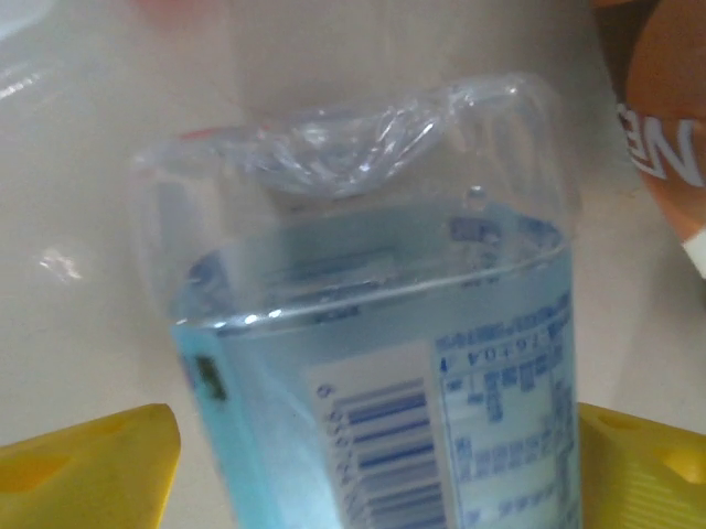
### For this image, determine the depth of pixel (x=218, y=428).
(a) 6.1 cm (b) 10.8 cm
a

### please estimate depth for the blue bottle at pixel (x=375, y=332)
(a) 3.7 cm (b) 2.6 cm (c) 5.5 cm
c

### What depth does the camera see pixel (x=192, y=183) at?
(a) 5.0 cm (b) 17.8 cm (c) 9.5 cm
c

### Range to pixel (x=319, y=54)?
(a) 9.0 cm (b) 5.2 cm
a

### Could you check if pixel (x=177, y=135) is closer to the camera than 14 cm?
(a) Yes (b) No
a

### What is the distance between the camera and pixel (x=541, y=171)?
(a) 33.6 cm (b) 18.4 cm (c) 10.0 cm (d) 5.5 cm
c

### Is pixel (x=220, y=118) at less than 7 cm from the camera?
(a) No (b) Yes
a

